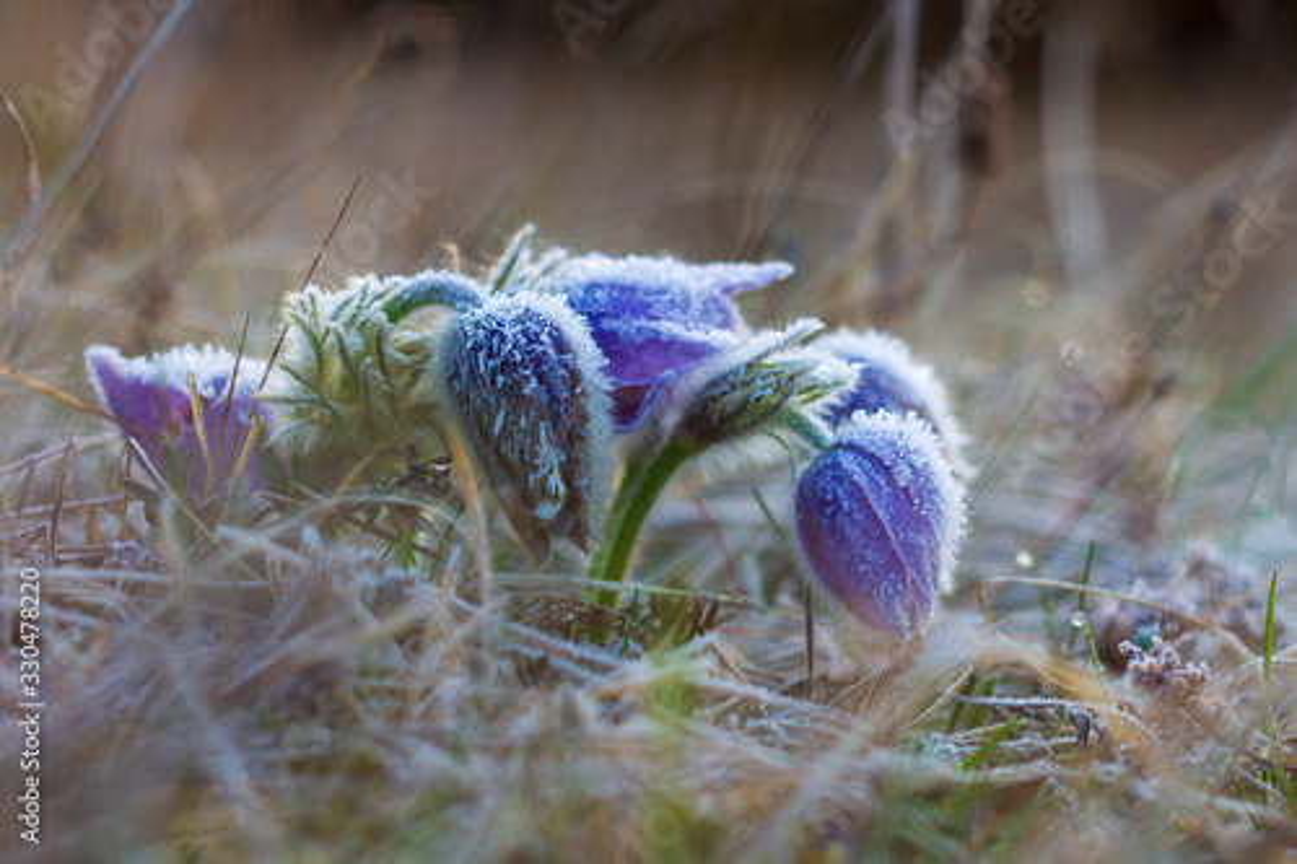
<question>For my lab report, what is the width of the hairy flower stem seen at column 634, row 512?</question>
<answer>Roughly 0.006 m</answer>
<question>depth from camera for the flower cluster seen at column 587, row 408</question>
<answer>Roughly 0.245 m</answer>
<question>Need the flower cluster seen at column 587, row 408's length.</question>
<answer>Roughly 0.123 m</answer>
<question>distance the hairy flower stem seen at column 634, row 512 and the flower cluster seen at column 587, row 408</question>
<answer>Roughly 0.029 m</answer>
